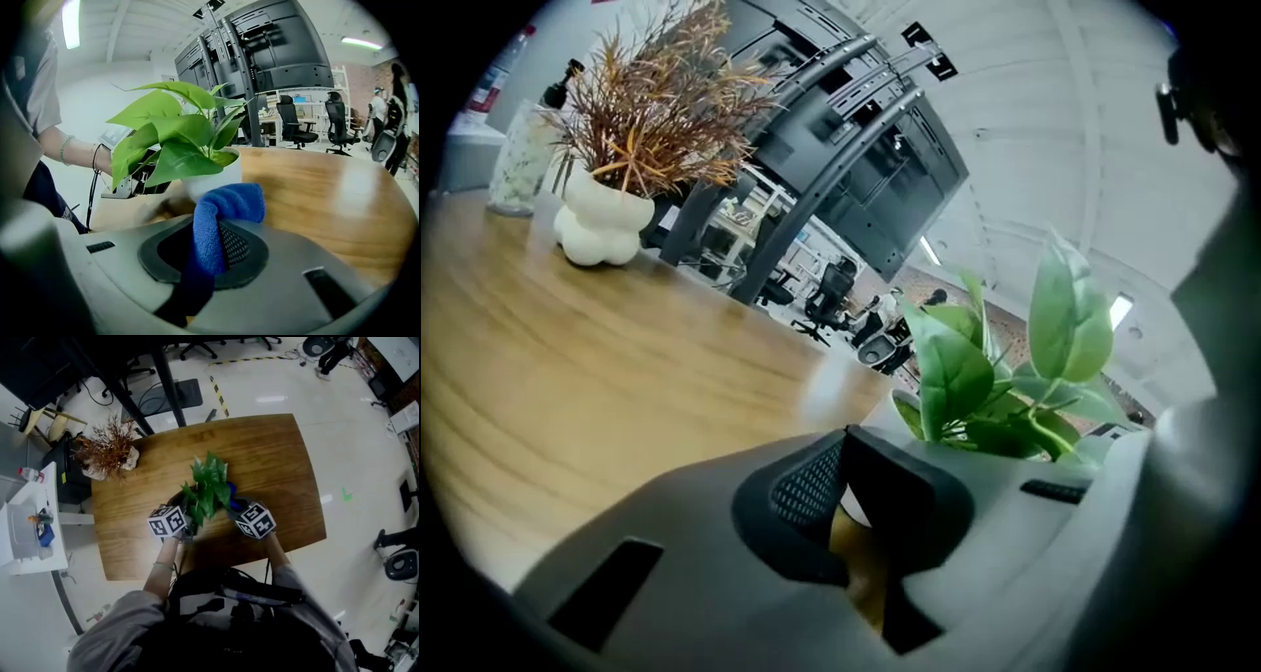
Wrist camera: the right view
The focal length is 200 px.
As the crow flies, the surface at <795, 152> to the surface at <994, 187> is 259.8 cm.
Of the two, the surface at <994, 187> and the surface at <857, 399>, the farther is the surface at <994, 187>.
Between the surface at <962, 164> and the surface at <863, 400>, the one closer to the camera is the surface at <863, 400>.
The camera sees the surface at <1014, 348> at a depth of 260.9 cm.
